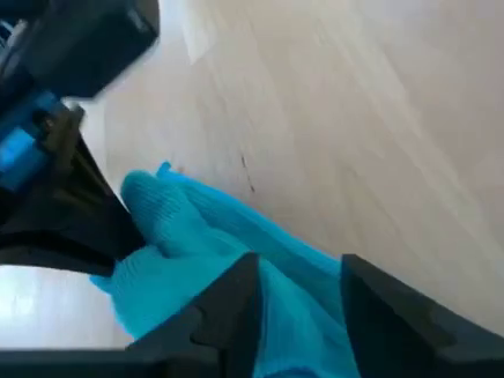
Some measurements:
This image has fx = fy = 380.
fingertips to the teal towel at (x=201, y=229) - 0.071 m.
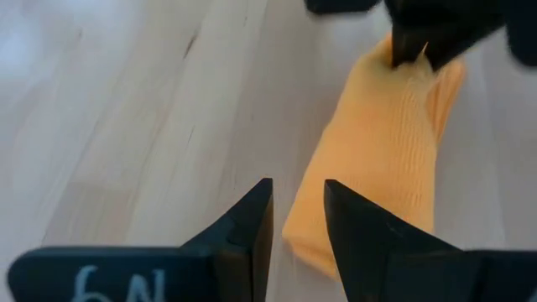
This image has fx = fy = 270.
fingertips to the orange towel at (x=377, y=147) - 0.082 m.
